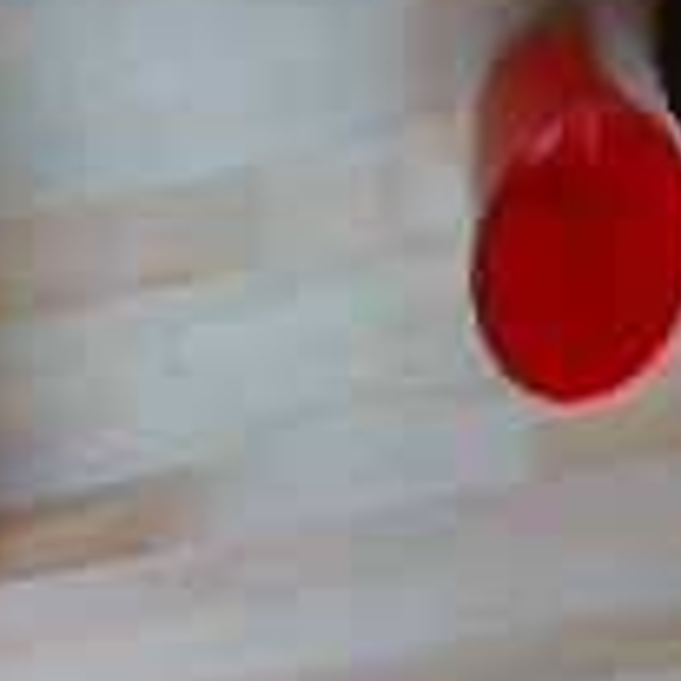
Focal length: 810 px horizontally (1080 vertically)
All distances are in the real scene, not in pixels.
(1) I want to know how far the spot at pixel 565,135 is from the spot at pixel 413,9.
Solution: 0.075 m
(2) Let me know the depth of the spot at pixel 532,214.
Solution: 0.336 m
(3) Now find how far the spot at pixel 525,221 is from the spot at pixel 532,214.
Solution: 0.005 m
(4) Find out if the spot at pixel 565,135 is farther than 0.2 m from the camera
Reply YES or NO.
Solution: YES
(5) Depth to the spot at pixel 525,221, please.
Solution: 0.333 m
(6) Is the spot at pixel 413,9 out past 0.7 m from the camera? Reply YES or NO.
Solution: NO
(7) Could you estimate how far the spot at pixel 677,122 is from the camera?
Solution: 0.326 m
